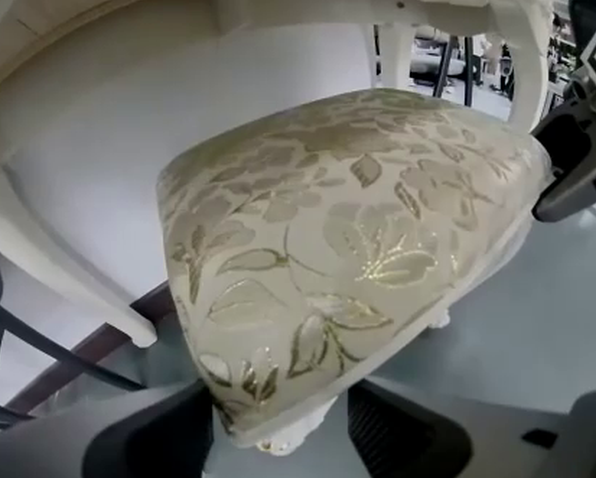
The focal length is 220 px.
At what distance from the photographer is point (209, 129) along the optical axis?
388mm

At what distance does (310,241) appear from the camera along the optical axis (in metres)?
0.10

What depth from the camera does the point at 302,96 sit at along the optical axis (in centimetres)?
45.9

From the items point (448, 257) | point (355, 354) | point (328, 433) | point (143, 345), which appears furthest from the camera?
point (143, 345)

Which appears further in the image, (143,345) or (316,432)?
(143,345)

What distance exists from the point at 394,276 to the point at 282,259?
4.9 centimetres

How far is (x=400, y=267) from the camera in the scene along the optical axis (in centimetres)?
9.1

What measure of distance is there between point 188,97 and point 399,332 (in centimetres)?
45.6

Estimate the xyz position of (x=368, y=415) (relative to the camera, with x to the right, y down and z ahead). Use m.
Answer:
(0.028, 0.063, 0.062)

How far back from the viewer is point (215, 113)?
38.0 cm

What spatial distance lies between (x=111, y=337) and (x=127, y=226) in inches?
13.45

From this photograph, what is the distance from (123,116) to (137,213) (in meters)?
0.18

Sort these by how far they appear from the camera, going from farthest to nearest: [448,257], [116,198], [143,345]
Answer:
[143,345]
[116,198]
[448,257]

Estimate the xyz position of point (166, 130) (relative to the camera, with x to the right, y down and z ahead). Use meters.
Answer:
(-0.230, -0.205, 0.343)

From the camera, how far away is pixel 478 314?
358 mm

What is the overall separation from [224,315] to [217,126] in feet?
1.37

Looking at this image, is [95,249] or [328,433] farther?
[95,249]

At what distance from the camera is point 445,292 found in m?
0.08

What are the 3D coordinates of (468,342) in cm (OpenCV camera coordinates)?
(32.4, 17.9, 32.4)

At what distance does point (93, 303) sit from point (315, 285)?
423mm

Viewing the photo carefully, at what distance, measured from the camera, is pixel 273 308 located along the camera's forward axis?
0.08 meters

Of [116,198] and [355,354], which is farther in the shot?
[116,198]

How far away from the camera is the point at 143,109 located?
0.30 meters
